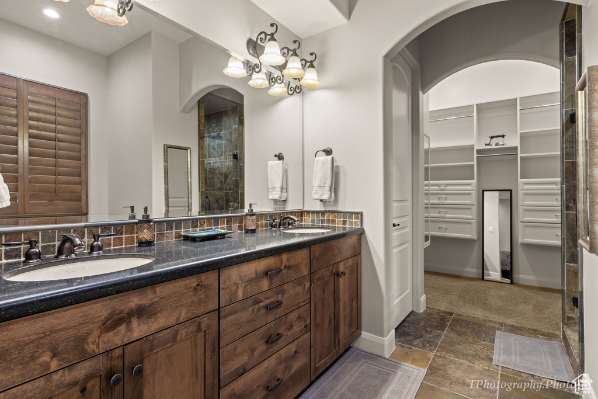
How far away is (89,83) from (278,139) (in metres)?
1.37

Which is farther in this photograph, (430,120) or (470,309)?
(430,120)

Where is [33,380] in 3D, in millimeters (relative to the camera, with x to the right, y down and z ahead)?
(-643, 439, 729)

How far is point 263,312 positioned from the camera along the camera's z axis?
4.58 feet

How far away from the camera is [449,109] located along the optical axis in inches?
165

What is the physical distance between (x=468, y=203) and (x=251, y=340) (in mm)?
3576

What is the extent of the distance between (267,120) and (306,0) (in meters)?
0.87

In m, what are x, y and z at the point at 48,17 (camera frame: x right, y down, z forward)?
(-1.04, -0.76, 1.25)

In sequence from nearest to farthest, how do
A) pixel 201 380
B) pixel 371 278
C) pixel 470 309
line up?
pixel 201 380
pixel 371 278
pixel 470 309

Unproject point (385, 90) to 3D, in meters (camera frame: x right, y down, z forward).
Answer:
(0.64, -0.80, 2.23)

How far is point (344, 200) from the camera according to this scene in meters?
2.39

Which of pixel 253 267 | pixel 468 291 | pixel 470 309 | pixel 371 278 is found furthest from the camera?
pixel 468 291

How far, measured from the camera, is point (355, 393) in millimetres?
1759

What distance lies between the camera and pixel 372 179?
7.35 ft

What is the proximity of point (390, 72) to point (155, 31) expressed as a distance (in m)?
1.62

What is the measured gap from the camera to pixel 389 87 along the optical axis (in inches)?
89.2

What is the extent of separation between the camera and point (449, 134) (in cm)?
427

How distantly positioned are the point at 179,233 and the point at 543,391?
2.32 metres

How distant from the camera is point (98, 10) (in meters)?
1.37

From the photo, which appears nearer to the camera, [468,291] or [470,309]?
[470,309]

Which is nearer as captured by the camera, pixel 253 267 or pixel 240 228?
pixel 253 267

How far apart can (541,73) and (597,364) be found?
3.53 m

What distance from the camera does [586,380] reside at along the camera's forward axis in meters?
1.61
